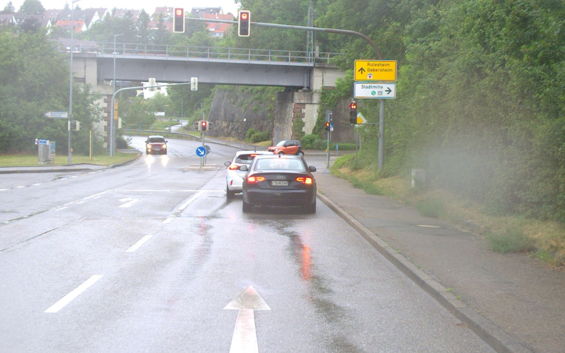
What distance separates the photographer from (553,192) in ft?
59.5

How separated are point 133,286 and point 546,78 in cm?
1011

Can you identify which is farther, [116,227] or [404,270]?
[116,227]

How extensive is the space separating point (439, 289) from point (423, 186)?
18.6 meters

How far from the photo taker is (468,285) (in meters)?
11.7

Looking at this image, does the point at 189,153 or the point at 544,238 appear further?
the point at 189,153

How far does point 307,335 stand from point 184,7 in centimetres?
3180

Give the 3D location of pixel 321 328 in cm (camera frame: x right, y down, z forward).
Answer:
(34, 133, 926)

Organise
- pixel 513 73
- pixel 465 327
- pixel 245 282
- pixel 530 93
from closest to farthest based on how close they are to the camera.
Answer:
1. pixel 465 327
2. pixel 245 282
3. pixel 530 93
4. pixel 513 73

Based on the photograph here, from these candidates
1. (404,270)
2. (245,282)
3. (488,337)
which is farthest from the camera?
(404,270)

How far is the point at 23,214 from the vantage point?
927 inches

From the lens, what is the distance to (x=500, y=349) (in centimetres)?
824

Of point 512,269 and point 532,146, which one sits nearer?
point 512,269

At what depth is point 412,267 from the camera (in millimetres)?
13588

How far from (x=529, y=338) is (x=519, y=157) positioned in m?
13.7

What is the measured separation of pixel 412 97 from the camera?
42434 mm

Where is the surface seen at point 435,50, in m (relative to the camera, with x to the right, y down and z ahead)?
(4.72, -3.84, 32.50)

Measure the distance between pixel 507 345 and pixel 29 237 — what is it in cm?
1144

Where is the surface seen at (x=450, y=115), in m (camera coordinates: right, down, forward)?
(4.76, -1.73, 29.90)

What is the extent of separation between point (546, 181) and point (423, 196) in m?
10.4

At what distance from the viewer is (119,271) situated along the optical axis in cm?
1328

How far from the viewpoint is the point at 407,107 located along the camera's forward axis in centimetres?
4293

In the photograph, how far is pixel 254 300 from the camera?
36.3 feet
